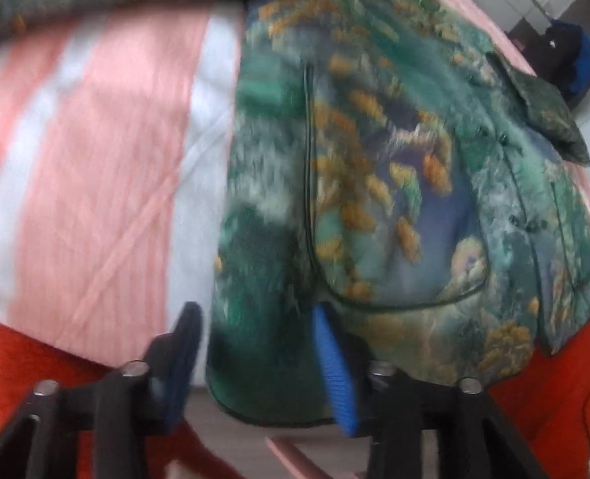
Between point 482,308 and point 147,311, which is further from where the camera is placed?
point 482,308

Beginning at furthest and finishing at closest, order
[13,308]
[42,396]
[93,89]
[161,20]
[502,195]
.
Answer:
[502,195]
[161,20]
[93,89]
[13,308]
[42,396]

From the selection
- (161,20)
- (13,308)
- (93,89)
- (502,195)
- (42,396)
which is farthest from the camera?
(502,195)

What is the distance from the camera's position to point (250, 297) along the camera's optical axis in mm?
116

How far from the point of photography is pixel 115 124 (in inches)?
5.71

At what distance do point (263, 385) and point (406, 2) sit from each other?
18.16 inches

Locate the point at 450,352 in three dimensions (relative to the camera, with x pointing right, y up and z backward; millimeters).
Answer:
(88, -62, -148)

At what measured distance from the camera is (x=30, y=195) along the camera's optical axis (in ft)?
0.380

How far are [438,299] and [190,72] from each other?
20.5cm

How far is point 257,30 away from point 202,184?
11.9 centimetres

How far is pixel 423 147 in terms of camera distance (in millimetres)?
189

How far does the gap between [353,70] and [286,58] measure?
0.163 feet

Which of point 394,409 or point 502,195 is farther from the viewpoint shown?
point 502,195

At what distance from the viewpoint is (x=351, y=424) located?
6.5 cm

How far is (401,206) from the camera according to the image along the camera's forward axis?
6.41 inches

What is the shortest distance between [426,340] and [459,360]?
32 mm

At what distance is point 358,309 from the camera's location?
13.4 cm

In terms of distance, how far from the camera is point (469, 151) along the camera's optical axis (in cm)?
21.7

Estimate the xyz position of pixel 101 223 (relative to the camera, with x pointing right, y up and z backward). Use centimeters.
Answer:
(-9.4, 0.8, -13.0)

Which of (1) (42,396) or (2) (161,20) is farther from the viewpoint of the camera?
(2) (161,20)

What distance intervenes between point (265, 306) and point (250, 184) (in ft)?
0.169

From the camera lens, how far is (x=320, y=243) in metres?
0.134

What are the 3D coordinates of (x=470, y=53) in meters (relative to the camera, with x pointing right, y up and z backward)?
(0.250, 0.248, -0.316)
